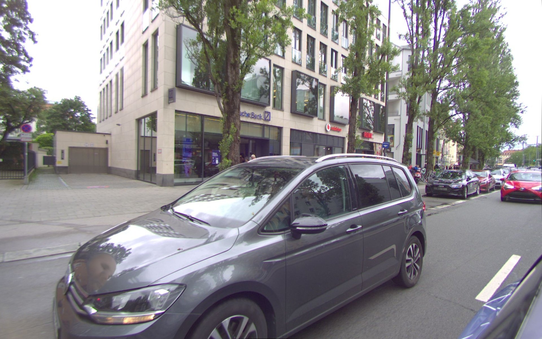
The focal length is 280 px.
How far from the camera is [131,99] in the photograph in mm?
19561

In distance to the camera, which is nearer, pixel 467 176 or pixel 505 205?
pixel 505 205

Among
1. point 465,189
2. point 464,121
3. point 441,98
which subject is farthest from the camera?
point 464,121

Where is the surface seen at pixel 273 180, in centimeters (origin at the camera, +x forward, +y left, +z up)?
(397, -8, -20)

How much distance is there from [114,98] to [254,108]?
1326 cm

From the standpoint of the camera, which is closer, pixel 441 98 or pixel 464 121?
pixel 441 98

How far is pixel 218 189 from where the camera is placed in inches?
134

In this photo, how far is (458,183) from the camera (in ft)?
45.7

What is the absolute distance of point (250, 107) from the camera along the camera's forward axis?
1865 cm

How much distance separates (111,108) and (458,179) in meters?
27.7

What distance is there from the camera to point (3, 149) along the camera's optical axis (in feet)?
83.8

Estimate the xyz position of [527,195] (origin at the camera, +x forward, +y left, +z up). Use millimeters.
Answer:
(12669, -11761, -1268)

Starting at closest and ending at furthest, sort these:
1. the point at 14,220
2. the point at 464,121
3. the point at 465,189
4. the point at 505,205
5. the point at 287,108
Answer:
the point at 14,220 → the point at 505,205 → the point at 465,189 → the point at 287,108 → the point at 464,121

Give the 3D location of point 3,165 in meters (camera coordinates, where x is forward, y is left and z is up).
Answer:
(25.70, 24.18, 0.04)

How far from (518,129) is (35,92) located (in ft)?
262

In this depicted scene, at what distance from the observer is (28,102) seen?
23872mm

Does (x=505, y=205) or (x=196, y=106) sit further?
(x=196, y=106)

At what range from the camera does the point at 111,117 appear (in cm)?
2482

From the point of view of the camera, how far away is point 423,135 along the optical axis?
4912 centimetres

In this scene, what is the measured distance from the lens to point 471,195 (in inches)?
598

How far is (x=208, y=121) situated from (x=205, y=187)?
14646 millimetres

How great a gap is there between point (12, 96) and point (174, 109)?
730 inches

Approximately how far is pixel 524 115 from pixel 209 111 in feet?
245
